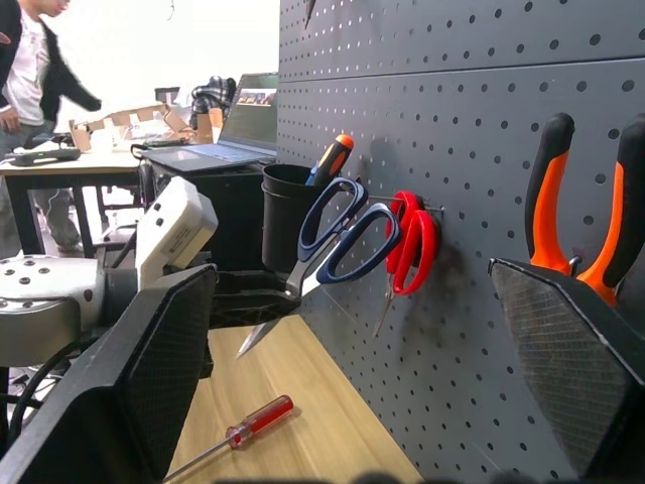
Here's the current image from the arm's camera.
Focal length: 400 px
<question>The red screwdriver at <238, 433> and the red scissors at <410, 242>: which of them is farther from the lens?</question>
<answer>The red screwdriver is more distant.</answer>
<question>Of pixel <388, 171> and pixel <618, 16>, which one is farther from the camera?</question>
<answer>That's pixel <388, 171>.</answer>
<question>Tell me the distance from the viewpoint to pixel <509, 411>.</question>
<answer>Looks like 11.0in.</answer>
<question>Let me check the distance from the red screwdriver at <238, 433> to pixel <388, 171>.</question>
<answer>They're about 12.5in apart.</answer>
